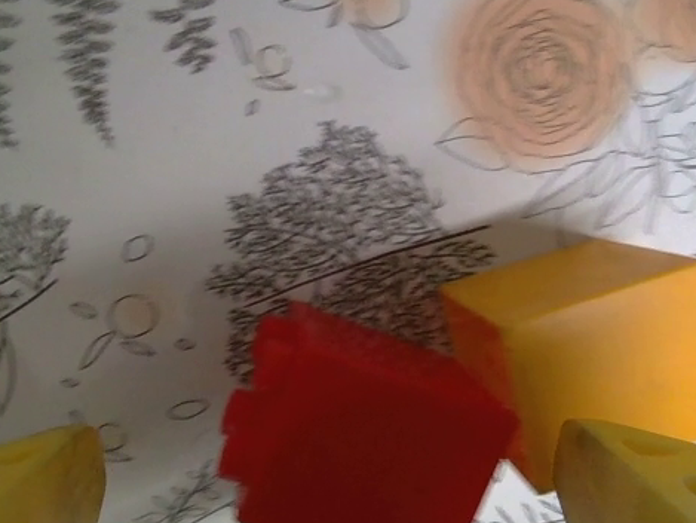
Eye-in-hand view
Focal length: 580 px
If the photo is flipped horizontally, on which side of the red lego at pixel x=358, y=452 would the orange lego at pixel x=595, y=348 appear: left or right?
left
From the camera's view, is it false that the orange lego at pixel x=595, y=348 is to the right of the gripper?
no
